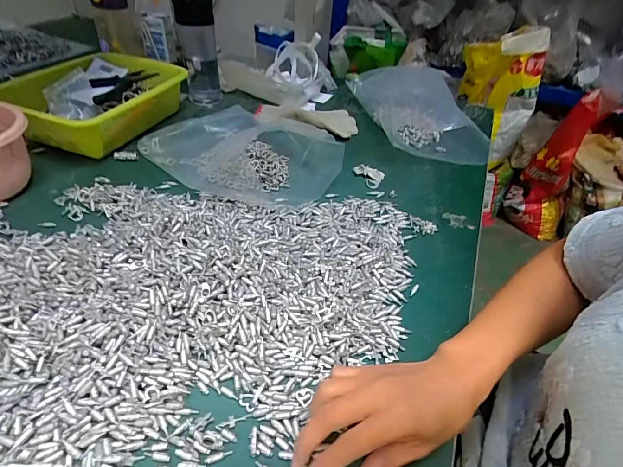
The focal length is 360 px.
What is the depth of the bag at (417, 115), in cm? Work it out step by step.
Opposite edges: (346, 80), (487, 163)
Real size ~ 32.6 cm
Size in the image = sqrt((487 - 346)**2 + (163 - 80)**2) = 164 px
Distance from the camera = focal length * real size / size in the image = 360 * 32.6 / 164 = 71.6 cm
